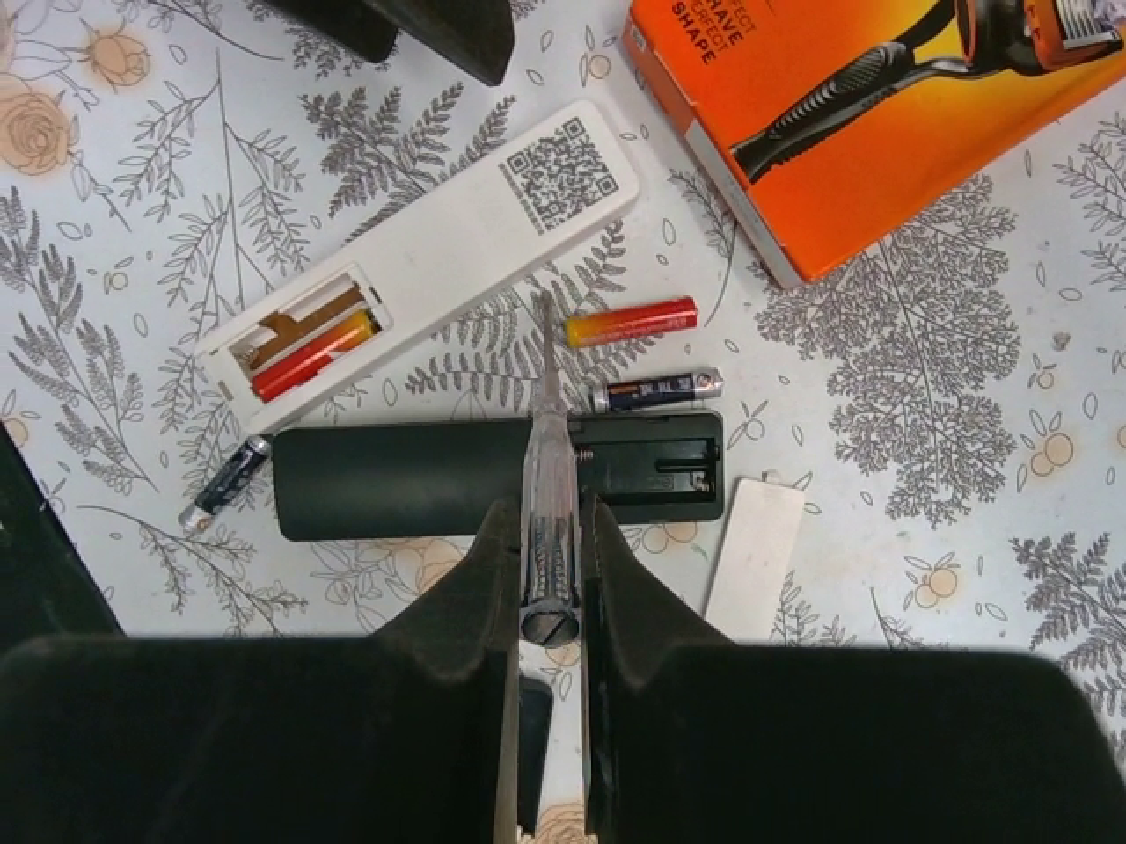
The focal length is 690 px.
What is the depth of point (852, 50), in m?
0.20
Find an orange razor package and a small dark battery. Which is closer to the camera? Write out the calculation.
Orange razor package: at (831, 115), depth ≈ 20.5 cm
Small dark battery: at (252, 456), depth ≈ 23.2 cm
Comparison: 20.5 < 23.2
Closer: orange razor package
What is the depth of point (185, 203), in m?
0.23
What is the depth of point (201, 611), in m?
0.25
